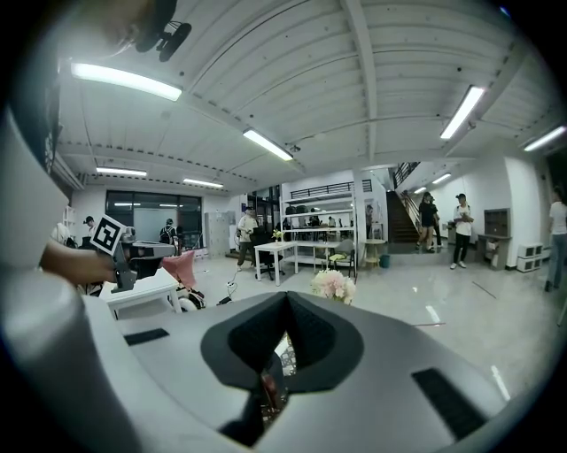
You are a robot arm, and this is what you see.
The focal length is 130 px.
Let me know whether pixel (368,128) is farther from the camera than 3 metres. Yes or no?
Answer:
no
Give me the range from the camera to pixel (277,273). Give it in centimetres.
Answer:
239.3 centimetres from the camera.
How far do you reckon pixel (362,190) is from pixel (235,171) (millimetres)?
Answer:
~3541 millimetres
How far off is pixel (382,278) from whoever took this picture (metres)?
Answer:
Around 2.162 metres.
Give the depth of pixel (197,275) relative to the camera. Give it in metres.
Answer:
Estimated at 2.897 metres.
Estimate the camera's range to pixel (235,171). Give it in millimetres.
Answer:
I'd say 3656 millimetres.
